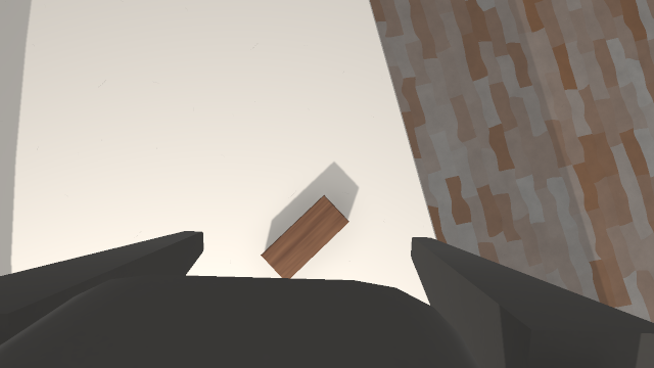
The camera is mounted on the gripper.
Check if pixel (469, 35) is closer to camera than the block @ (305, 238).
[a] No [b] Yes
a
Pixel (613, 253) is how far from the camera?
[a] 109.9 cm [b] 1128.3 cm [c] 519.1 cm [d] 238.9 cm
a
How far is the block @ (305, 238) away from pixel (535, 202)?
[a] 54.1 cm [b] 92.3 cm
b
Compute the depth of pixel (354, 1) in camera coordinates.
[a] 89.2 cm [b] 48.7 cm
b
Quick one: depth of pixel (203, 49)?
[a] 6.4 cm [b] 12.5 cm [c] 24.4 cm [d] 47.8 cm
d
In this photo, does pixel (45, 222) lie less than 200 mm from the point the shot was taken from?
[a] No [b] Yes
a
